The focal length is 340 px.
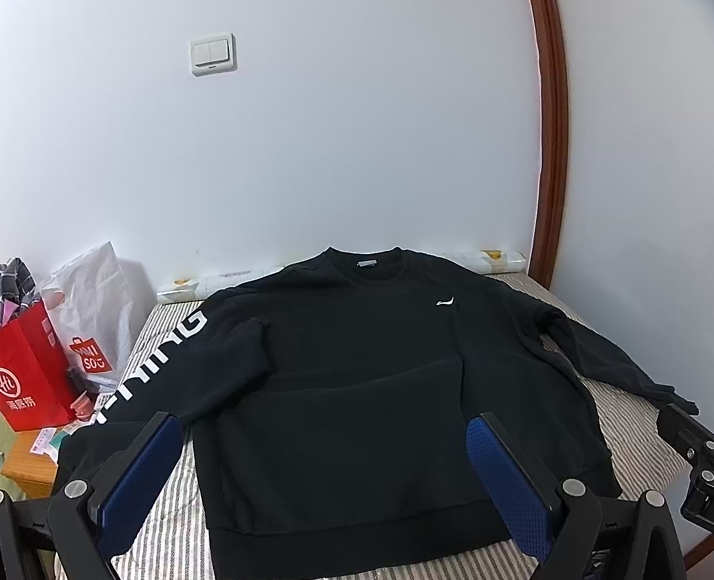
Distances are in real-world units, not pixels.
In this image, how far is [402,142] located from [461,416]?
21.04 inches

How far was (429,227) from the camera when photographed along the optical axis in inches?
29.26

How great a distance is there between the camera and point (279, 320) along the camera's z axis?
543 mm

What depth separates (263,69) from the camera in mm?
520

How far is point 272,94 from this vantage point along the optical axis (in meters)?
0.548

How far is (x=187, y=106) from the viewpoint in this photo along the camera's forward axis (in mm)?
516

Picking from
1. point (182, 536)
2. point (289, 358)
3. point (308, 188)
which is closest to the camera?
point (182, 536)

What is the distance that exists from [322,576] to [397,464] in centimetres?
13.2

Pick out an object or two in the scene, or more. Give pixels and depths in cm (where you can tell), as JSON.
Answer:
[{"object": "white plastic bag", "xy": [94, 310], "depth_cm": 51.3}, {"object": "red paper bag", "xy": [19, 377]}, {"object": "black sweatshirt", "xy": [359, 404], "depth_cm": 36.5}, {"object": "wooden nightstand", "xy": [27, 465]}]

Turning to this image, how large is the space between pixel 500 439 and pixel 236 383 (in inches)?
14.32

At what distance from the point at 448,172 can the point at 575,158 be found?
0.337 meters

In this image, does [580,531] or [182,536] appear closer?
[580,531]

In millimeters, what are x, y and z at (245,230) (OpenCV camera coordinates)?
(-224, -123, 653)

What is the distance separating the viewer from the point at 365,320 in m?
0.548

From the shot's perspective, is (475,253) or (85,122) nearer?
(85,122)

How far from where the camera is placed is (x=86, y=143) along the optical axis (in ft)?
1.573

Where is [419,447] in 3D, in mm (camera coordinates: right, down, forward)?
(65, 156, 312)

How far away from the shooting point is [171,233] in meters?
0.617
